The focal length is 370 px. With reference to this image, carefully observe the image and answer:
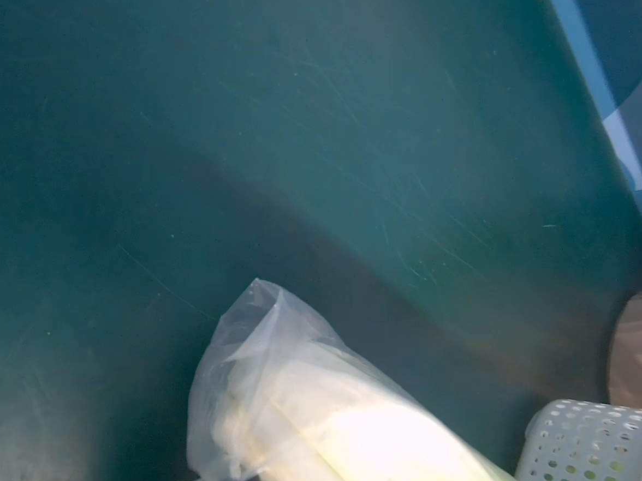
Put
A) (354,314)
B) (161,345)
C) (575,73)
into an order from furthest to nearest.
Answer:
(575,73), (354,314), (161,345)

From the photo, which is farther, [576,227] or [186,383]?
[576,227]

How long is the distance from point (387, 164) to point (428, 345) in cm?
12.2

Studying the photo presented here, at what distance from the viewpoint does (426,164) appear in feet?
0.881

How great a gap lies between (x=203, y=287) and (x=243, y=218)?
3.7 cm

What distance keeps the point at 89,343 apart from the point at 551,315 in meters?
0.404

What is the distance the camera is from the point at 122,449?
13.8cm

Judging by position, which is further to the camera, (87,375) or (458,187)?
(458,187)

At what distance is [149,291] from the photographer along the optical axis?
0.481 ft

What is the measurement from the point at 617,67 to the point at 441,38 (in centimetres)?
22.0

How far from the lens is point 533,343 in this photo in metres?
0.377

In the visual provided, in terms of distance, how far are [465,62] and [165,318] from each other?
26.1cm

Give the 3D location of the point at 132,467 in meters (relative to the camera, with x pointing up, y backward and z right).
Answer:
(-0.094, -0.141, -0.083)

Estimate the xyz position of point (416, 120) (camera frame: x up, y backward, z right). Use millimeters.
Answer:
(70, -261, 57)

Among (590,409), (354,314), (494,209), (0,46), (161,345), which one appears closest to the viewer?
(0,46)

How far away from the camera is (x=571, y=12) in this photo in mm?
373

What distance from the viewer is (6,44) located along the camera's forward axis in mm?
114

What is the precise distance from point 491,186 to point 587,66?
0.560 feet

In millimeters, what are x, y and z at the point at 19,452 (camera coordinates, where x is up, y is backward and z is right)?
(-76, -112, -114)

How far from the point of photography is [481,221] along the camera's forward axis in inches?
12.35

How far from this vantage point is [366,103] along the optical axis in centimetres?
23.1

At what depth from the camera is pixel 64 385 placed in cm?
12.4

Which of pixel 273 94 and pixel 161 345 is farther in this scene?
pixel 273 94
